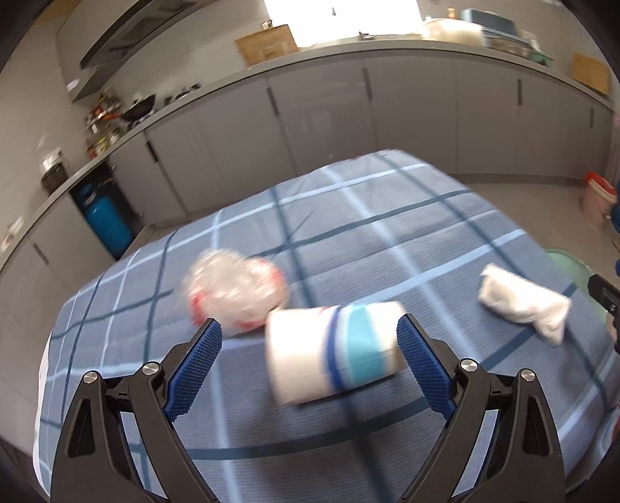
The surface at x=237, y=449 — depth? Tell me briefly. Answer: Depth: 13.3 cm.
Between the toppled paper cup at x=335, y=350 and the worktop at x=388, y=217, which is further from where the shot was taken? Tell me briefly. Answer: Looks like the worktop.
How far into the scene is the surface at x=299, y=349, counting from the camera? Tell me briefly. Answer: Looks like 13.3 cm.
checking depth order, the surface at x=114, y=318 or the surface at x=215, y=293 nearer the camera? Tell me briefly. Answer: That would be the surface at x=215, y=293.
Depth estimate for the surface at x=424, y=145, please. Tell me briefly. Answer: About 97.3 cm from the camera.
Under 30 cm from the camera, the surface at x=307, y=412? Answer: Yes
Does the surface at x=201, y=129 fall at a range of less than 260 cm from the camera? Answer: Yes
